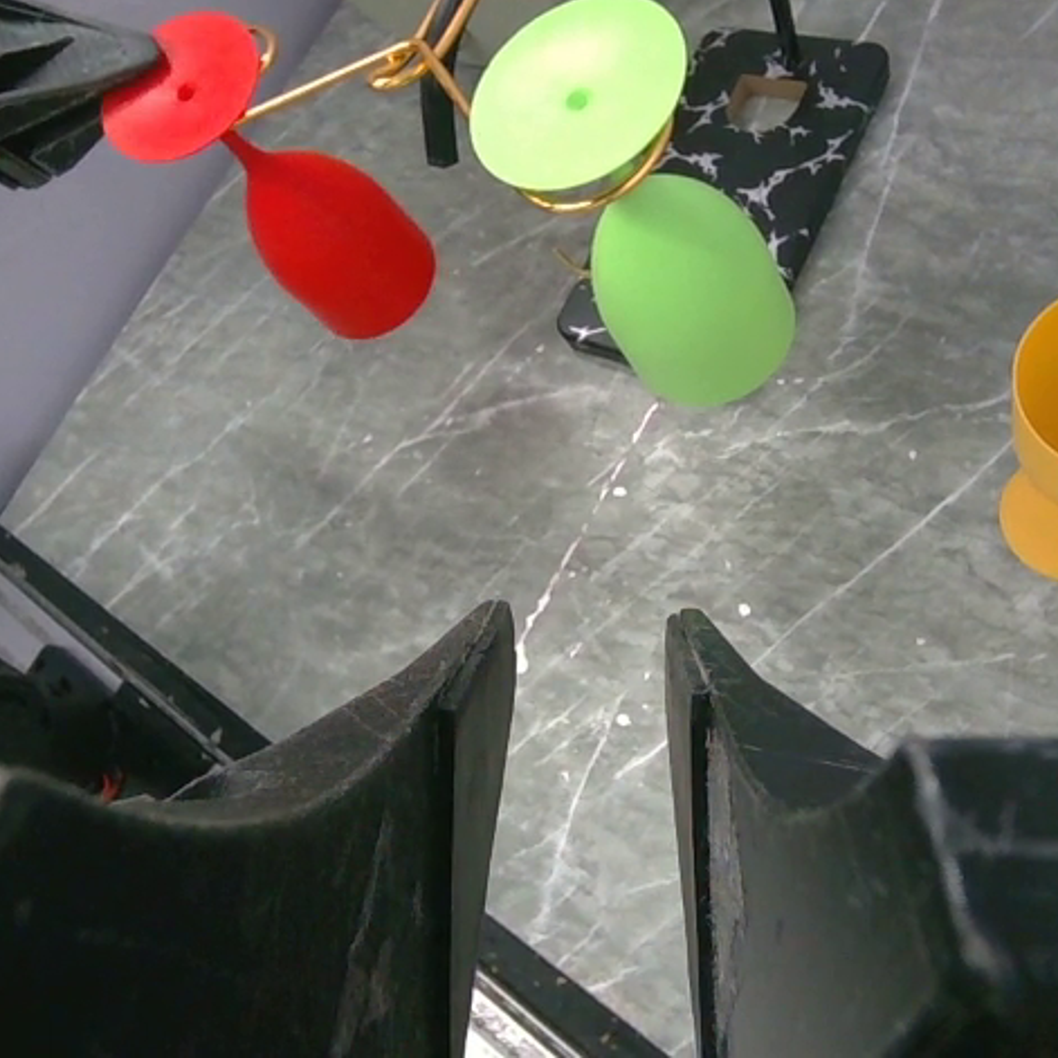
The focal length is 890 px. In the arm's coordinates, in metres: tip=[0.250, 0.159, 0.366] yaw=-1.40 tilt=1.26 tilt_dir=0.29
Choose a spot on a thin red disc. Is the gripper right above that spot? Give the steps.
Thin red disc: at (165, 115)
Where the gripper would land: (846, 768)
Gap right in the picture ≈ -0.228 m
Gap up in the picture ≈ 0.247 m
Picture right, in the arm's axes = (cos(yaw), sin(yaw)) = (cos(-1.40), sin(-1.40)) = (0.170, -0.985)
Picture up, in the arm's axes = (-sin(yaw), cos(yaw)) = (0.985, 0.170)
Move = gap right * picture right + gap up * picture up = -0.228 * (0.170, -0.985) + 0.247 * (0.985, 0.170) = (0.205, 0.267) m
Target = tip + move = (0.250, 0.159) + (0.205, 0.267) = (0.455, 0.426) m
Length of the move = sqrt(0.205^2 + 0.267^2) = 0.337 m
Lined up (within 0.02 m)? 0.337 >= 0.02, so no
